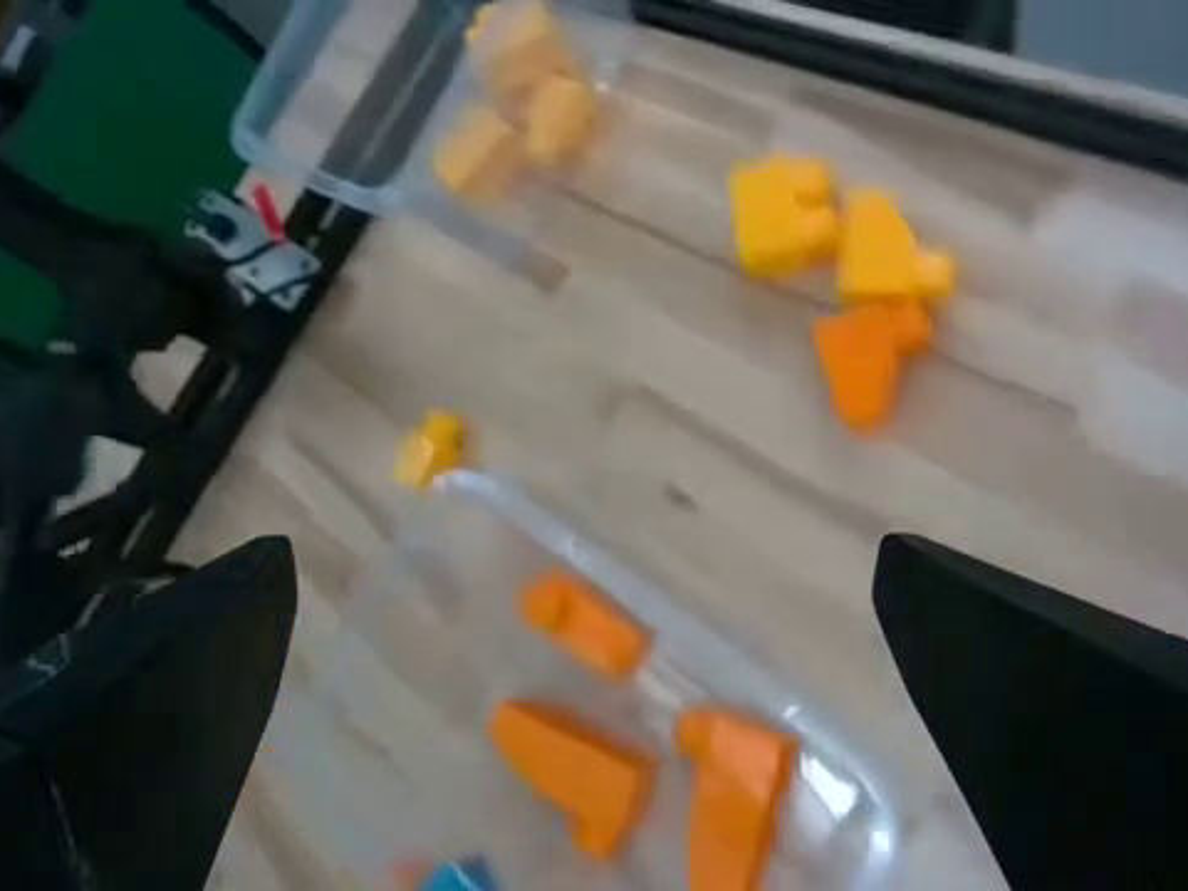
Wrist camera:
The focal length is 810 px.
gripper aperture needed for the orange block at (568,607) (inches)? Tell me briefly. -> Around 1.5 inches, I'd say.
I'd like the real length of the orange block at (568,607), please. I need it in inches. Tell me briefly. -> Somewhere around 3.0 inches.
